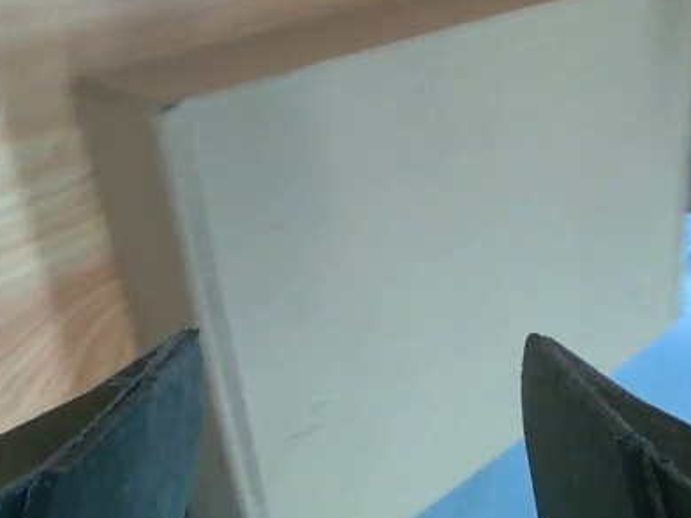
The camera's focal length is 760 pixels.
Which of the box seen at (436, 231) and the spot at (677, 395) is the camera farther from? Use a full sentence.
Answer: Of the box seen at (436, 231) and the spot at (677, 395), the one with the larger depth is the spot at (677, 395).
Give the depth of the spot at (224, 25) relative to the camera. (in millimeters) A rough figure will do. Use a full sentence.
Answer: From the lens, the spot at (224, 25) is about 256 mm away.
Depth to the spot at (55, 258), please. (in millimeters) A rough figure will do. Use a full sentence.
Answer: Along the camera's viewing axis, the spot at (55, 258) is 246 mm out.
